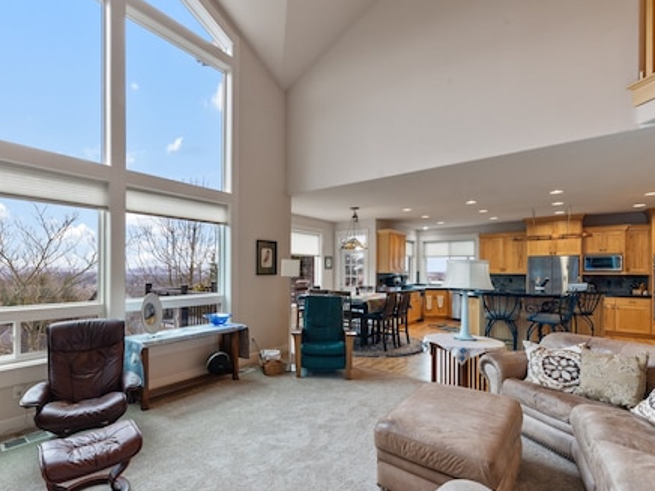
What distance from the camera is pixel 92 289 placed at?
344 centimetres

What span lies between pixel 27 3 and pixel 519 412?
5.14 meters

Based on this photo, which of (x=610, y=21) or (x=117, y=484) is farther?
(x=610, y=21)

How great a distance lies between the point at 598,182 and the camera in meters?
5.26

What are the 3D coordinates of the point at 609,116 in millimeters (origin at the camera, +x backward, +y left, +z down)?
(-3502, -2350, -1070)

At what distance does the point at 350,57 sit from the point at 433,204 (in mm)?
2935

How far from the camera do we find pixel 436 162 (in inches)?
172

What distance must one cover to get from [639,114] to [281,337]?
15.1 ft

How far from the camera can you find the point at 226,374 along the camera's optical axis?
14.5 ft

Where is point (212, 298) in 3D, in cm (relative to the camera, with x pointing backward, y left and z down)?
(-465, 154, 71)

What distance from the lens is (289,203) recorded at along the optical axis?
5844 millimetres

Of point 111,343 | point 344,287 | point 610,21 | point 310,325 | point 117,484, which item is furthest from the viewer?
point 344,287

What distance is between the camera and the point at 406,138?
4.58 meters

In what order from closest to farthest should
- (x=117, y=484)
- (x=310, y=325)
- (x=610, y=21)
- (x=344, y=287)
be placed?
(x=117, y=484)
(x=610, y=21)
(x=310, y=325)
(x=344, y=287)

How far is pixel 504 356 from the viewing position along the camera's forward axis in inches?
128

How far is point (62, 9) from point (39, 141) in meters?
1.37

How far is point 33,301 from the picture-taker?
302cm

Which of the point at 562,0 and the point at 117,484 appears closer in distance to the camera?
the point at 117,484

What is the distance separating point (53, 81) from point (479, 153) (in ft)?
13.9

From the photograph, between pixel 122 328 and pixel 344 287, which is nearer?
pixel 122 328

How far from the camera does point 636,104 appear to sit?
3355mm

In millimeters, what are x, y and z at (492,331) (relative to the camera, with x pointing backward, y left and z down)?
(-6560, -2768, 1505)

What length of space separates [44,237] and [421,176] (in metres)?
4.17
